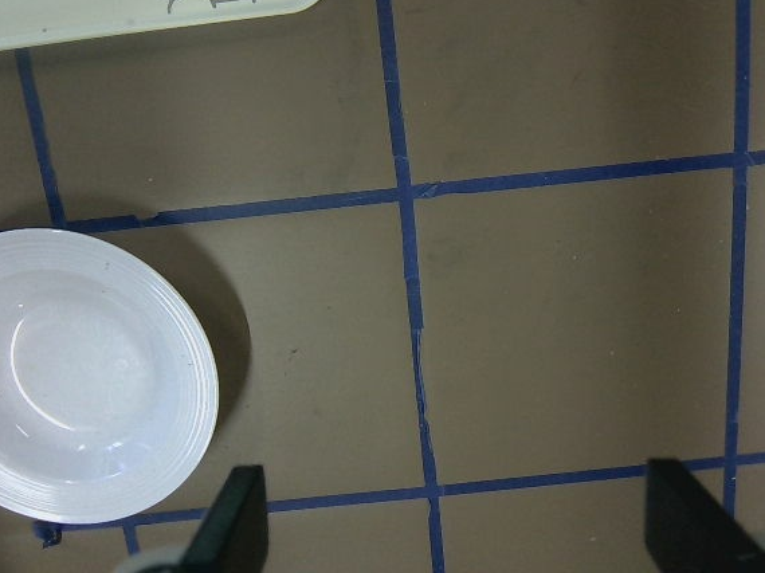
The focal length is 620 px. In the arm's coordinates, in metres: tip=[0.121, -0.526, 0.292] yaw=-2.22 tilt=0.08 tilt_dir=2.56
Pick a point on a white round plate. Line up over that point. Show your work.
White round plate: pixel (97, 377)
Where the gripper would land: (421, 260)
Gap right in the image ≈ -0.244 m
Gap up in the image ≈ -0.084 m
Image right, in the arm's axes = (cos(yaw), sin(yaw)) = (cos(-2.22), sin(-2.22)) = (-0.605, -0.797)
Image up, in the arm's axes = (-sin(yaw), cos(yaw)) = (0.797, -0.605)
Move = gap right × image right + gap up × image up = -0.244 × (-0.605, -0.797) + (-0.084) × (0.797, -0.605) = (0.081, 0.245) m
New position = tip + move = (0.121, -0.526) + (0.081, 0.245) = (0.202, -0.281) m
Length of the move = √(0.081² + 0.245²) = 0.258 m
Lined up to begin with (within 0.02 m)? 0.258 ≥ 0.02, so no
